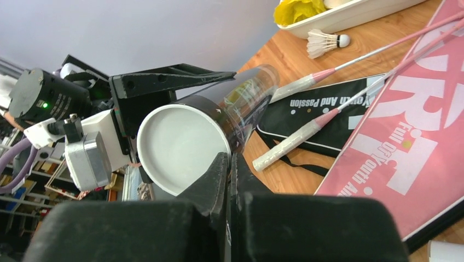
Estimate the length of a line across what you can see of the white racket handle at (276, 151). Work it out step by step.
Real size ≈ 16.1 cm
Edge pixels: (254, 168), (317, 123)
Apparent size = √((317 − 254)² + (168 − 123)²) = 77 px
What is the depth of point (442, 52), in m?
0.35
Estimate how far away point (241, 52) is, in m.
0.80
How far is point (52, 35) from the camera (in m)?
0.65
